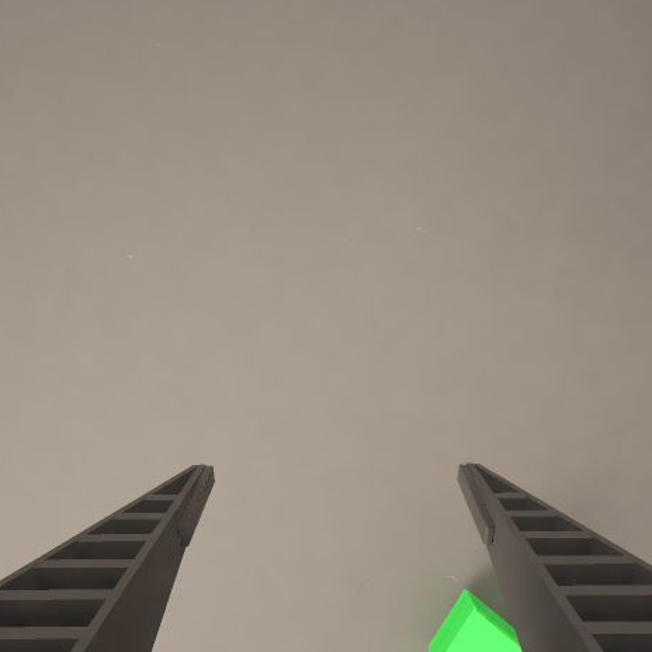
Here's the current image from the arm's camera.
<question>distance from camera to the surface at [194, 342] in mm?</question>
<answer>246</answer>
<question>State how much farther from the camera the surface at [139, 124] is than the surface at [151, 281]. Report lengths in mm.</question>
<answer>44</answer>
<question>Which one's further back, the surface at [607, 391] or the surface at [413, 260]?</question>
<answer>surface at [413, 260]</answer>
